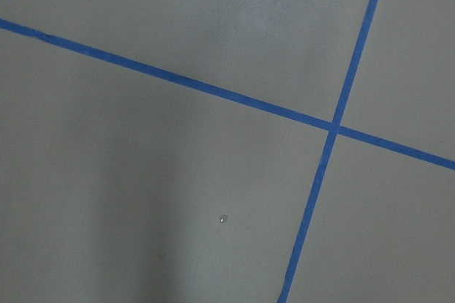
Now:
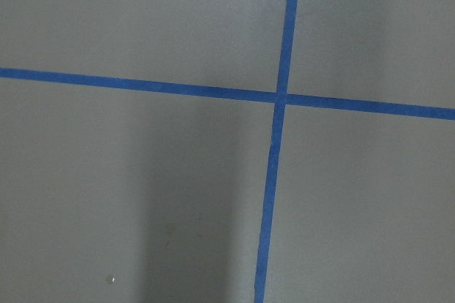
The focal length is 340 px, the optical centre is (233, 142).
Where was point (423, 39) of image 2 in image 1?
[446, 105]
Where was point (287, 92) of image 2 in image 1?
[340, 124]
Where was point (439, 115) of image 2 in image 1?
[445, 164]
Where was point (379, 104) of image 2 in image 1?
[406, 148]
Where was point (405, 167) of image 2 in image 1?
[415, 199]
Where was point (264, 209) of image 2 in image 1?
[304, 215]
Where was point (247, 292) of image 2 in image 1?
[277, 280]
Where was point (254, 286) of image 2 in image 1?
[284, 276]
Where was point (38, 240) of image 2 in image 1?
[98, 211]
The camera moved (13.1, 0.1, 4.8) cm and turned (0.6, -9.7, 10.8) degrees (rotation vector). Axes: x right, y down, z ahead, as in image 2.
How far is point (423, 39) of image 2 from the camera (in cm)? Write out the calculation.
Match in image 1: (446, 105)
Lens distortion: small
With the camera's turn undone = (446, 105) rotated by (-0.6, 9.7, -10.8) degrees = (523, 54)
Disparity in x = 523 - 423 = 100 px
Pixels from centre = 523 - 233 = 290 px
Depth = (focal length * move right - pixels from centre * move ahead) / disparity = (340 * 13.1 - 290 * 4.8) / 100 = (4454 - 1392) / 100 = 3062 / 100 = 30.6 cm
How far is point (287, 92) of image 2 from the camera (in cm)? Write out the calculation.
Match in image 1: (340, 124)
Lens distortion: small
With the camera's turn undone = (340, 124) rotated by (-0.6, 9.7, -10.8) degrees = (402, 100)
Disparity in x = 402 - 287 = 115 px
Pixels from centre = 402 - 233 = 169 px
Depth = (focal length * move right - pixels from centre * move ahead) / disparity = (340 * 13.1 - 169 * 4.8) / 115 = (4454 - 811.2) / 115 = 3642.8 / 115 = 31.7 cm
